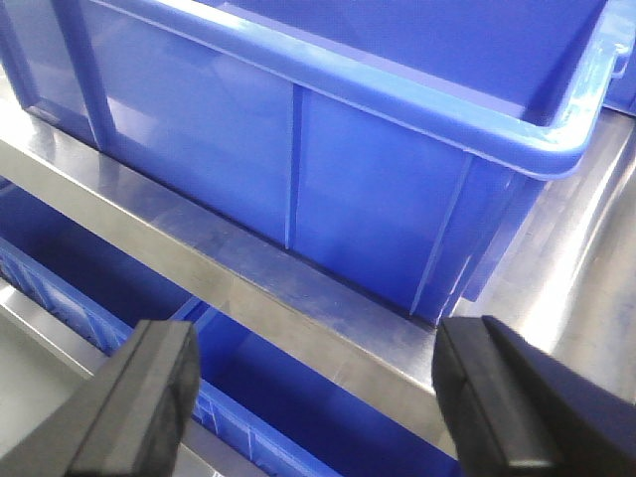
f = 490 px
Q: Let me know the depth of the spot at <187, 354>.
A: 10.4cm.
Q: Check whether the distance from the camera to the steel shelf rail at <299, 289> is below 15cm.
A: No.
Q: Who's closer to the camera, the spot at <303, 262> or the spot at <582, 115>?
A: The spot at <582, 115>.
Q: How far back is the spot at <95, 92> relative to the spot at <352, 251>, as seen by the camera?
A: 5.8cm.
